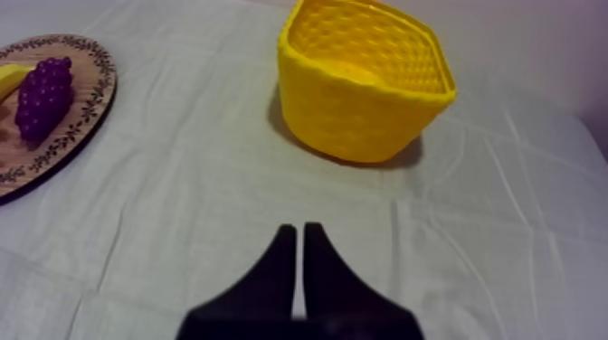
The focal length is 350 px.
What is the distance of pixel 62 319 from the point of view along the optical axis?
0.194m

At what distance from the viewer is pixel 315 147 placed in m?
0.360

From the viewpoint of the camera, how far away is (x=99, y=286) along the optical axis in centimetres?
22.1

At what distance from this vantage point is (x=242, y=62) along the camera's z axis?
1.461 ft

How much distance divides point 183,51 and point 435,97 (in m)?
0.335

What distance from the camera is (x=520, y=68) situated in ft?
2.075

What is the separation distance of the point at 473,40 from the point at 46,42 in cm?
74.9

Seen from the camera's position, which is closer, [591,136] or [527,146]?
[527,146]

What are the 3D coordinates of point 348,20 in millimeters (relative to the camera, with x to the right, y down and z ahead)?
(47, -207, 450)

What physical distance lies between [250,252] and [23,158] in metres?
0.250

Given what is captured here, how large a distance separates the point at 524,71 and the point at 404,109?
527 millimetres

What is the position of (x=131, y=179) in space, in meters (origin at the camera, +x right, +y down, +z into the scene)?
(-0.167, 0.008, 0.291)

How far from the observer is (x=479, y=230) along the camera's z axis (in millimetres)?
350

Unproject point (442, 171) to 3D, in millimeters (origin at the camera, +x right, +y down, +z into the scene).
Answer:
(152, 0, 397)

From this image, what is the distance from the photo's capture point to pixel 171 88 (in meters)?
0.383

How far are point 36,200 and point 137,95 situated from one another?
169mm

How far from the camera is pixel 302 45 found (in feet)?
1.419

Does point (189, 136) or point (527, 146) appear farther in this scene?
point (527, 146)

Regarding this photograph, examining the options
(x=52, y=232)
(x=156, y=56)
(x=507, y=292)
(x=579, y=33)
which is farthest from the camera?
(x=579, y=33)

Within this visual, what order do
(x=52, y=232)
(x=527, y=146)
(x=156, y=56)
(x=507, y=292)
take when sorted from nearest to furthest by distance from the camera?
(x=52, y=232)
(x=507, y=292)
(x=156, y=56)
(x=527, y=146)

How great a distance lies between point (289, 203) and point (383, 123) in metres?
0.111

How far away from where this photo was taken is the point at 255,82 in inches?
16.61
